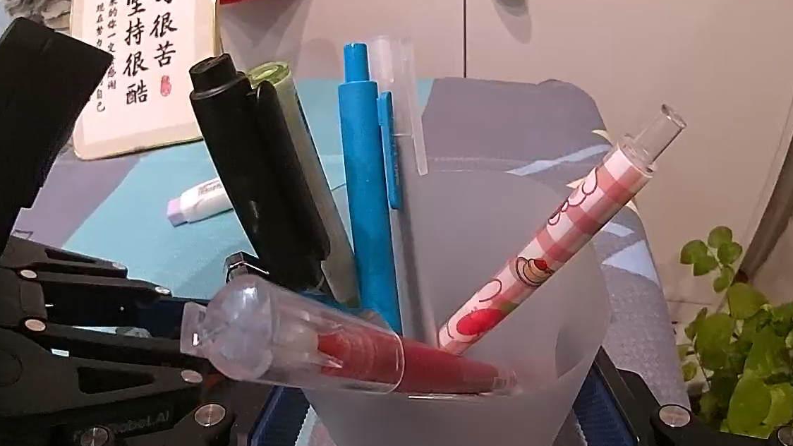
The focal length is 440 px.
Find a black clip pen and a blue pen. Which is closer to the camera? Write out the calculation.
Black clip pen: at (243, 133), depth ≈ 6.4 cm
Blue pen: at (372, 190), depth ≈ 10.3 cm
Depths: 6.4 < 10.3
Closer: black clip pen
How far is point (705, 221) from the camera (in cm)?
65.0
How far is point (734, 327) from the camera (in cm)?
38.6
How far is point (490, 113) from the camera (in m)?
0.376
